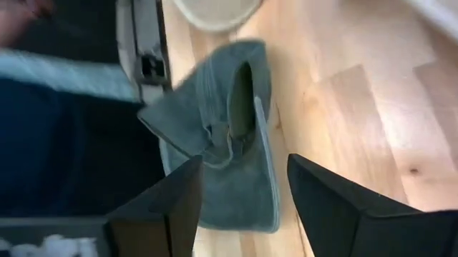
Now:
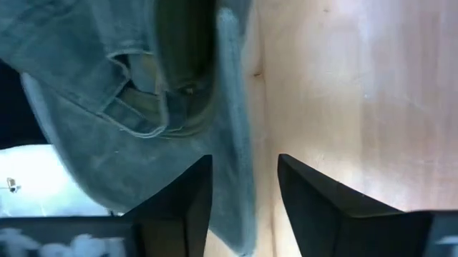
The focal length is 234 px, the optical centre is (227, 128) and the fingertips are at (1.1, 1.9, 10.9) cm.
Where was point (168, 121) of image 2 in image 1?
[232, 156]
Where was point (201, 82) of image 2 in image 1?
[250, 135]
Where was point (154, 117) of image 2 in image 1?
[224, 157]
